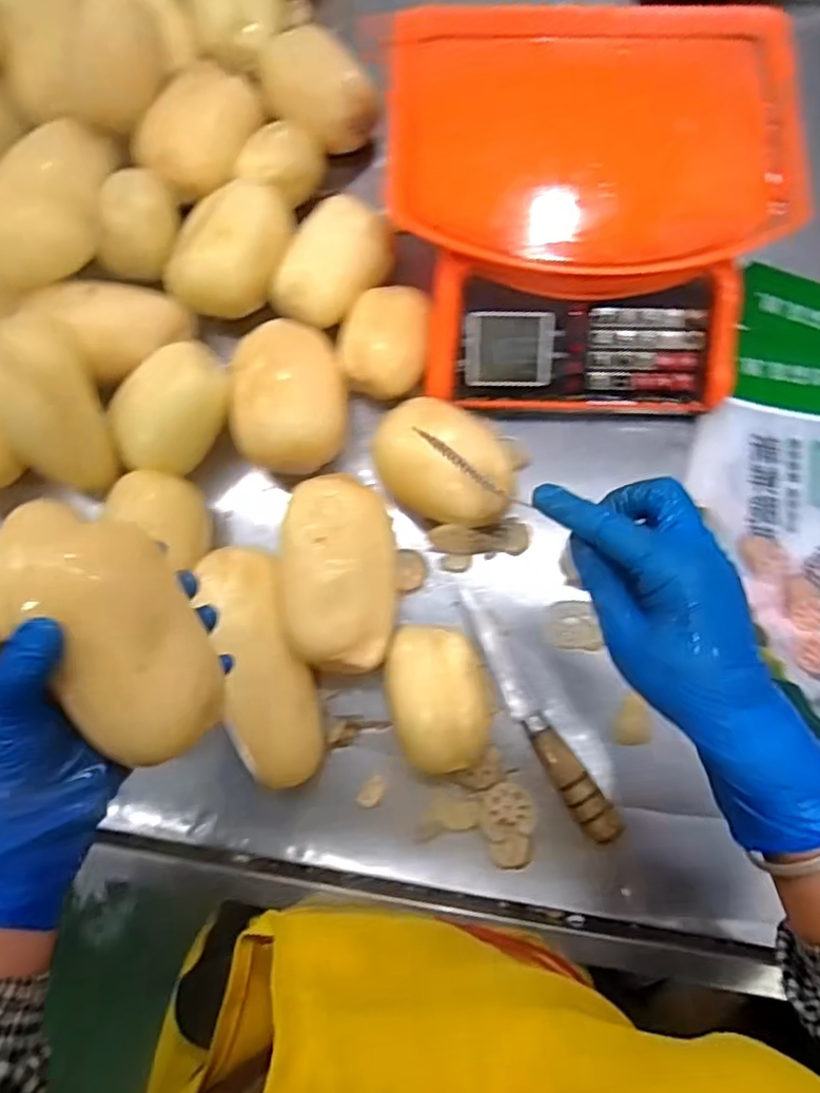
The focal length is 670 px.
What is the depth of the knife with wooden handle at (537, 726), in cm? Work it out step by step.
Edge pixels: (457, 593), (618, 838)
Physical span: about 21.4 cm
Apparent span = sqrt((618 - 457)^2 + (838 - 593)^2) = 293 px
Depth = focal length * physical span / apparent span = 670 * 21.4 / 293 = 48.9 cm
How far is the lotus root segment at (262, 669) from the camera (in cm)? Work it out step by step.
Edge pixels: (236, 546), (288, 789)
Physical span: about 17.9 cm
Apparent span = sqrt((288 - 236)^2 + (789 - 546)^2) = 249 px
Depth = focal length * physical span / apparent span = 670 * 17.9 / 249 = 48.2 cm
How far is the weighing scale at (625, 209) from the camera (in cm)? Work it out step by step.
Edge pixels: (385, 204), (812, 204)
Physical span: about 33.2 cm
Apparent span = 812 - 385 = 427 px
Depth = focal length * physical span / apparent span = 670 * 33.2 / 427 = 52.1 cm
